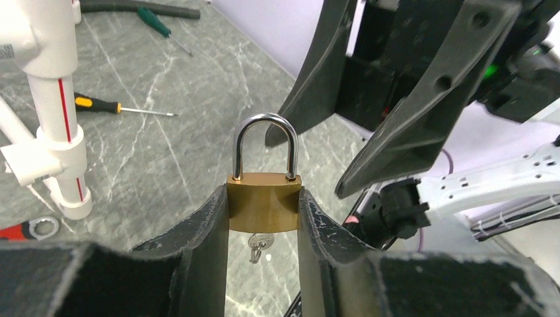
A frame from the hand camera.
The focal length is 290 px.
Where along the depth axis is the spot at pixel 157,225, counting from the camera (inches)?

16.6 inches.

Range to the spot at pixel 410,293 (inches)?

1.2 inches.

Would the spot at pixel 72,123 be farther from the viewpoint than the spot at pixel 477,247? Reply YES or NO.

NO.

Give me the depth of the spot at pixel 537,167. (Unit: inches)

15.1 inches.

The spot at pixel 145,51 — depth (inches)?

23.9 inches.

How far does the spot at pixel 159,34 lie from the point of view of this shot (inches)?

25.6 inches.

